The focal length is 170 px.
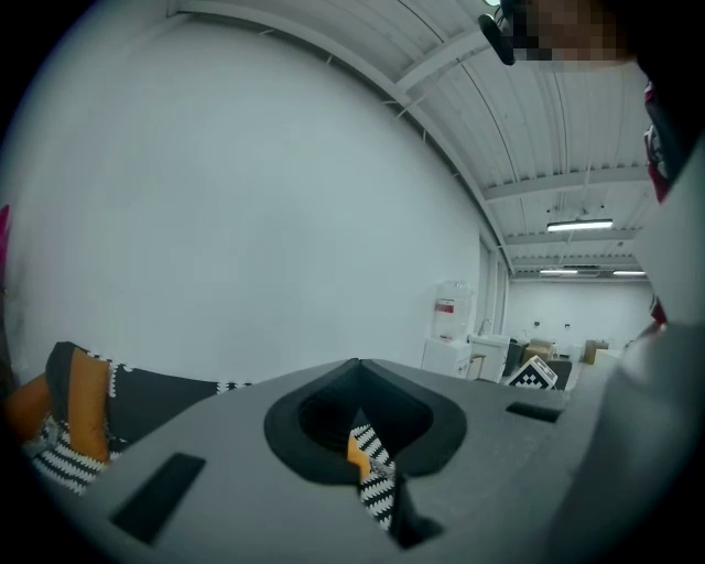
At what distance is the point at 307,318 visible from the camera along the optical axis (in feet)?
2.25

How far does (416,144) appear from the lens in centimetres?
122.7

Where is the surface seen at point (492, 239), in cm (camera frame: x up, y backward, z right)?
(79.3, -272.9, 277.5)

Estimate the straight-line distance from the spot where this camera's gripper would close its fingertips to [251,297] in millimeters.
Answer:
598

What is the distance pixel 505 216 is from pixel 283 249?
348.8 cm

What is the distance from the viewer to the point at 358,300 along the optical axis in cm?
83.8

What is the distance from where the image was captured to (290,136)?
619mm

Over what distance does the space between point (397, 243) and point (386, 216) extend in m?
0.18

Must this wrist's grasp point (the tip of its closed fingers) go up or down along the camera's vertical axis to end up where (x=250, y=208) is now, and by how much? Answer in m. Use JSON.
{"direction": "up", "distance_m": 0.325}

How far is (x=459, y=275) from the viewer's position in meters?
1.60

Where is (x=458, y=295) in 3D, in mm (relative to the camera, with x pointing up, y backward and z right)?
(-126, -1120, 776)

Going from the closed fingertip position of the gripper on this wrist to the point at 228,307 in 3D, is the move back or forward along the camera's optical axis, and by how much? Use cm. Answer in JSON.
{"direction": "forward", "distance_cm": 40.2}

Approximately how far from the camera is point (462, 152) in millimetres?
1407

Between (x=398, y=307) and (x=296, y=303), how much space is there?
0.63 m

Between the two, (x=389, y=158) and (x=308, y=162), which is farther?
(x=389, y=158)

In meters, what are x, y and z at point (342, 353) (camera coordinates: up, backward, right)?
(-0.367, -0.778, -0.063)

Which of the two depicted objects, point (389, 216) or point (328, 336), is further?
point (389, 216)

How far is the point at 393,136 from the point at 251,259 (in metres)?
1.34

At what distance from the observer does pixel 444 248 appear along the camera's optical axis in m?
1.39

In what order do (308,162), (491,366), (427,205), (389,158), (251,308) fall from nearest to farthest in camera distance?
(251,308)
(308,162)
(389,158)
(427,205)
(491,366)

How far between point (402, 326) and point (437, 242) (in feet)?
2.58

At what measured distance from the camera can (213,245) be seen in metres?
0.48

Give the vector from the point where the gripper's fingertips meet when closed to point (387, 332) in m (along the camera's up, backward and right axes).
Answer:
(-0.265, -0.846, 0.186)

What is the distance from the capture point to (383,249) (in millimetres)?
941

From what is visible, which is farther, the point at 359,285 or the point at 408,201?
the point at 408,201

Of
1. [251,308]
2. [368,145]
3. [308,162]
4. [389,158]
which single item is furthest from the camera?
[389,158]

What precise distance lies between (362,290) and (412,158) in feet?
3.93
